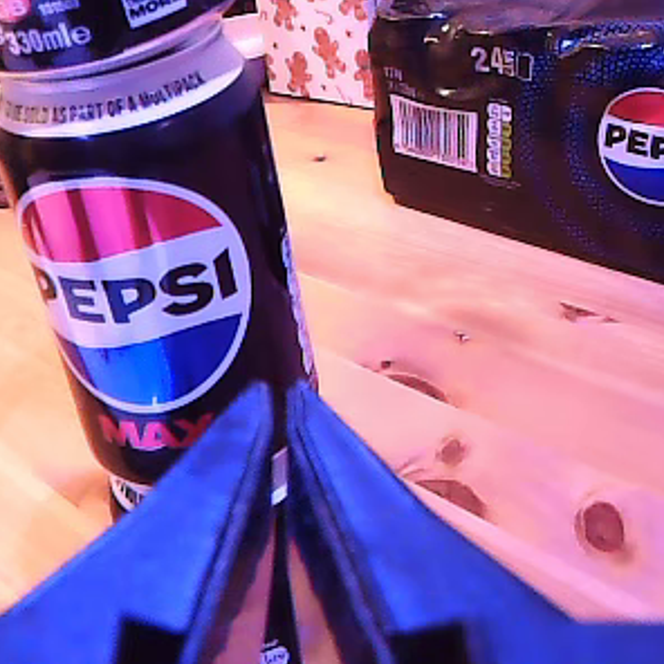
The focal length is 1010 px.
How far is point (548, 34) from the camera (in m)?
0.501
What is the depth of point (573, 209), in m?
0.517
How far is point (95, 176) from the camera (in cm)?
21.7
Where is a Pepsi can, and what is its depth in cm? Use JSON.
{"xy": [140, 173], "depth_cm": 21.6}
